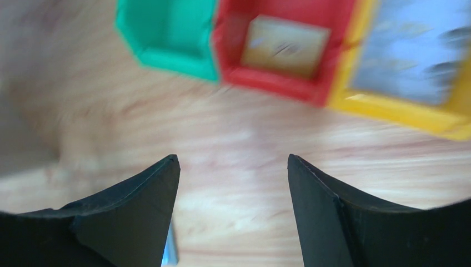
Would the right arm have the shorter reach to the grey card at (411, 55), if arms stood at the photo's left and right edges?
Answer: yes
If crop_x is updated from the tan card at (286, 38)'s center x to the grey card at (411, 55)'s center x, does the crop move toward the right or left?
Answer: right
